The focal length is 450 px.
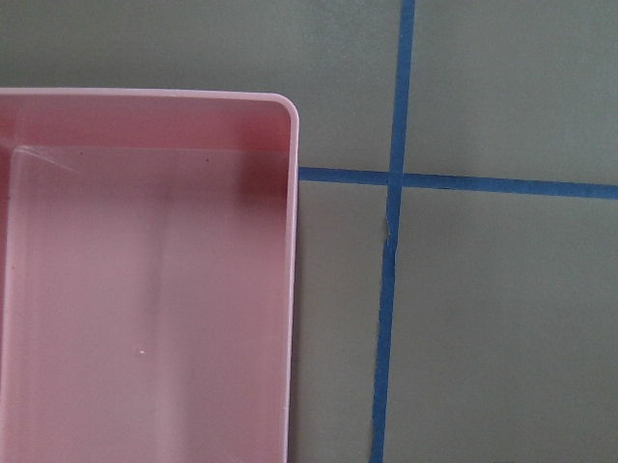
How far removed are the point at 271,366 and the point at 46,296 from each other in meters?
0.183

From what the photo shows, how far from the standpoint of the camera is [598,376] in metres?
0.325

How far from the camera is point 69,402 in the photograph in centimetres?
34.4

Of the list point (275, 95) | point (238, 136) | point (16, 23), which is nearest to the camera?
point (275, 95)

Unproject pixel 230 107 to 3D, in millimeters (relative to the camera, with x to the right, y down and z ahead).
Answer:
(-45, -69, 251)

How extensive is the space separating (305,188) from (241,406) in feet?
0.563

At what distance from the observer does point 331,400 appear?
33.5 centimetres

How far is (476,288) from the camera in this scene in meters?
0.331

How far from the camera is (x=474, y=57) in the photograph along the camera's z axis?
334mm

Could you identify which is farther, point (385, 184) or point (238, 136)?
point (385, 184)

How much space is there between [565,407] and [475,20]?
0.966 ft

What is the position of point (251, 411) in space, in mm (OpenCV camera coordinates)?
(-44, 137, 336)

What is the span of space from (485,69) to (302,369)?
26.3 centimetres

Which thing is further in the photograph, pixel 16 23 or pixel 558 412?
pixel 16 23

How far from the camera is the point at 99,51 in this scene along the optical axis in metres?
0.350

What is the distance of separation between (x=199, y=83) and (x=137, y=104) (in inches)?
3.95

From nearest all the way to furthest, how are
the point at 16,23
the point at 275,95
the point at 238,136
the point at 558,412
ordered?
1. the point at 275,95
2. the point at 238,136
3. the point at 558,412
4. the point at 16,23

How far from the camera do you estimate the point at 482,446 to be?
1.078 ft

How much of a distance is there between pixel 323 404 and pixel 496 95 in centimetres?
26.6

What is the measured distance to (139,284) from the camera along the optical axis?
34.2 cm

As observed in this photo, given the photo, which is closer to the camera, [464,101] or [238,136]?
[238,136]

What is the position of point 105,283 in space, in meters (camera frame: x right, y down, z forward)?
(-0.157, 0.041, 0.344)

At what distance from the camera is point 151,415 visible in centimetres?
34.0
